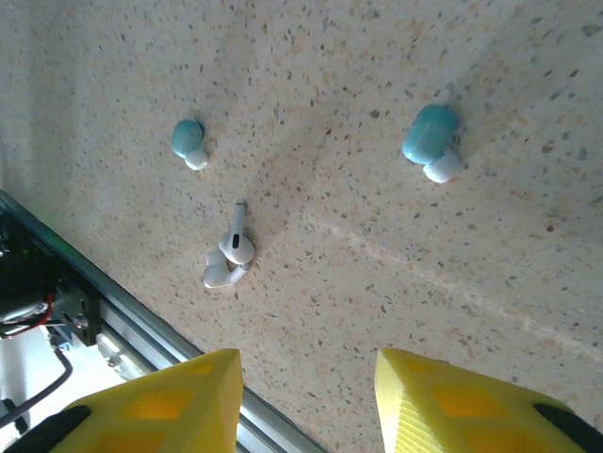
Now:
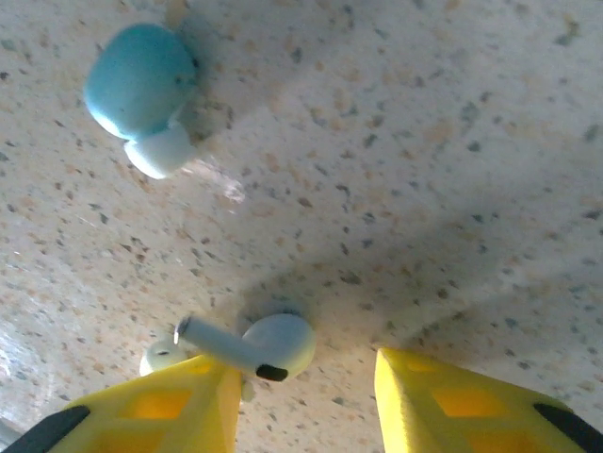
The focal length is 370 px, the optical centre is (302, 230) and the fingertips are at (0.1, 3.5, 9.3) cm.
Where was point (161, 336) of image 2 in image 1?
[212, 248]
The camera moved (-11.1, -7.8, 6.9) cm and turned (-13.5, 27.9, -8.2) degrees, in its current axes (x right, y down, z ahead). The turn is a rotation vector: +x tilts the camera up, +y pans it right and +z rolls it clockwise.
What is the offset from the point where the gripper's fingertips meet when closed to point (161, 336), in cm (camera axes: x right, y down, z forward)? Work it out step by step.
In image 1: (212, 248)
Lens distortion: small
Without the rotation = (212, 248) rotated by (13.5, -27.9, 8.2) degrees = (-27, 117)
Parallax in y = 117 - 336 = -219 px
Pixels from centre = 117 - 230 = -113 px
Depth = (focal length * move down - pixels from centre * move ahead) / parallax = (370 * (-7.8) - (-113) * 6.9) / (-219) = (-2886 - (-779.7)) / (-219) = -2106.3 / (-219) = 9.6 cm
Right of the camera = (x - centre x) * depth / focal length = (161 - 302) * 9.6 / 370 = -3.7 cm
Down from the camera = (y - centre y) * depth / focal length = (336 - 230) * 9.6 / 370 = 2.8 cm
From the fingertips = (right, down, depth) - fingertips = (-3.7, 2.8, 9.6) - (0.1, 3.5, 9.3) = (-3.8, -0.7, 0.3) cm
Would closing now pinch that exact spot? maybe
